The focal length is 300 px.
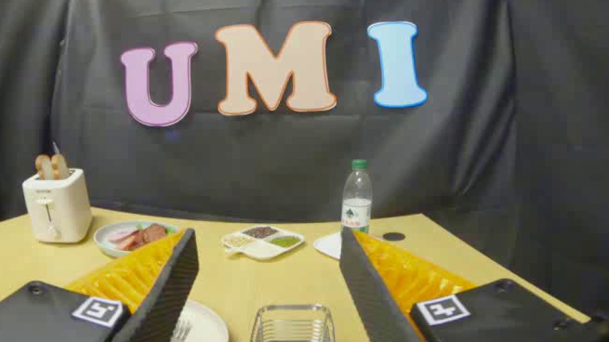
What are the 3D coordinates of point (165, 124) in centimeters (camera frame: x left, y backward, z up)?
(44.5, -89.9, 16.2)

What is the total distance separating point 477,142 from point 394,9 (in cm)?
54.6

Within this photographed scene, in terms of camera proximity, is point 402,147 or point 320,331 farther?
point 402,147

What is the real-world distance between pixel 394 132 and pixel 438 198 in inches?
11.37

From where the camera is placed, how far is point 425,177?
89.9 centimetres

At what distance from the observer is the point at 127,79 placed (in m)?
0.866

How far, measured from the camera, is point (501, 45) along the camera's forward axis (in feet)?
2.525

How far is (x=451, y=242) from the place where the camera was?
23.88 inches

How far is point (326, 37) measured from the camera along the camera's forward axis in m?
0.828

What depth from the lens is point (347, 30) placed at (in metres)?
0.822

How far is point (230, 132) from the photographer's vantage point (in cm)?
90.4

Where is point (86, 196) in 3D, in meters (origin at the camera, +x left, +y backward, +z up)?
(0.574, -0.669, -0.108)

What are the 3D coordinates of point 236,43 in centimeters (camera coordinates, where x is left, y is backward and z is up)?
(20.5, -83.5, 44.3)

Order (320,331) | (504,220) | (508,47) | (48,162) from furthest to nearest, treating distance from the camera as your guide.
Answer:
(504,220)
(508,47)
(48,162)
(320,331)

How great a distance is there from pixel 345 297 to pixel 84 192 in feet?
2.233

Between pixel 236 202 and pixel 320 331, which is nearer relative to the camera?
pixel 320 331

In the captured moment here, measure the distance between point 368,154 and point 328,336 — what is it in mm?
699

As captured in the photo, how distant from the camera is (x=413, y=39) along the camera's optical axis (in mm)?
821

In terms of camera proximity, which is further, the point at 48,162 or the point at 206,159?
the point at 206,159

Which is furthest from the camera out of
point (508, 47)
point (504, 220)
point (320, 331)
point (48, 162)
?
point (504, 220)

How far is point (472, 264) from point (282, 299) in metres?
0.352

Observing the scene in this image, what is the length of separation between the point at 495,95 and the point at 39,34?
168.7 cm

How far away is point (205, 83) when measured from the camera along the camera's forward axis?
86.8 cm
